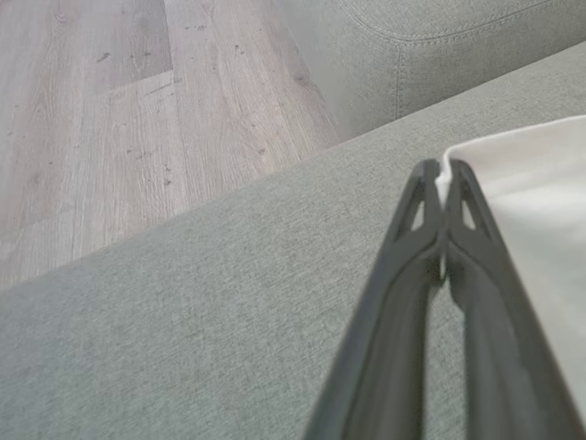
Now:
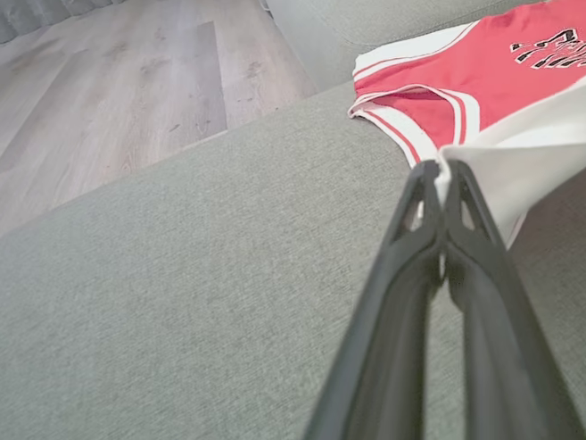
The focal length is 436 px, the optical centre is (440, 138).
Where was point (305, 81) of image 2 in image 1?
[273, 11]
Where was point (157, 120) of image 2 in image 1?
[80, 42]
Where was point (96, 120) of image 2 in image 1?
[1, 31]
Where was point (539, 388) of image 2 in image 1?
on the gripper
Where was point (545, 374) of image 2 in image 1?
on the gripper
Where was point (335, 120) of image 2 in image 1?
hidden
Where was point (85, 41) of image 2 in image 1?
out of view
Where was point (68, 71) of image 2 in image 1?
out of view
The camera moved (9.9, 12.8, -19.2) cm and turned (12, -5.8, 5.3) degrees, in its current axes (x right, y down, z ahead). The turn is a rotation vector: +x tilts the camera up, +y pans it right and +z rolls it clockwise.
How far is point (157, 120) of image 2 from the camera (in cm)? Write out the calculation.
Match in image 1: (80, 42)
Lens distortion: too large to triangulate
Depth ≈ 132.5 cm
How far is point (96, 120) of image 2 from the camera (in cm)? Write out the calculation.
Match in image 1: (1, 31)
Lens distortion: too large to triangulate
Depth ≈ 141.5 cm
